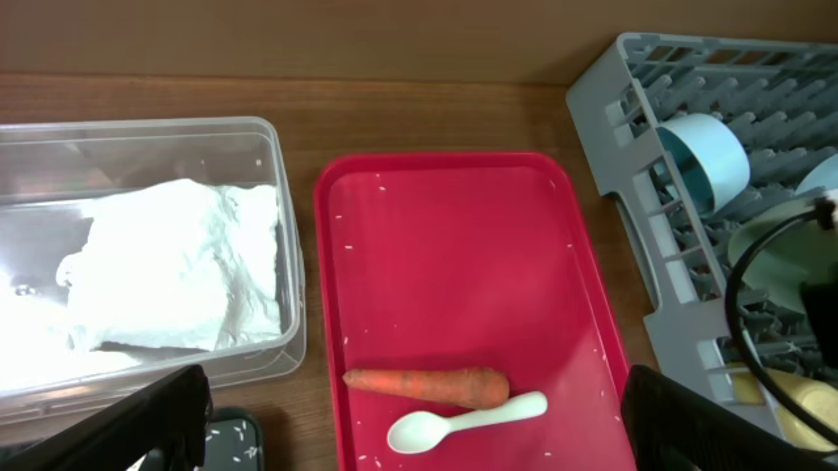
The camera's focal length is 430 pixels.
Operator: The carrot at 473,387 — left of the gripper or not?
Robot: No.
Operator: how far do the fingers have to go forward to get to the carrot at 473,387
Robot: Roughly 8.0 in.
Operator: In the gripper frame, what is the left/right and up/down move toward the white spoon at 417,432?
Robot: Left 0.1 in, then down 9.6 in.
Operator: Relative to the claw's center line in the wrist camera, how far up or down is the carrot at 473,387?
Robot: Down 8.2 in.
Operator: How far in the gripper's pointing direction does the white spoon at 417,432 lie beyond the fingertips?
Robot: Roughly 7.3 in.
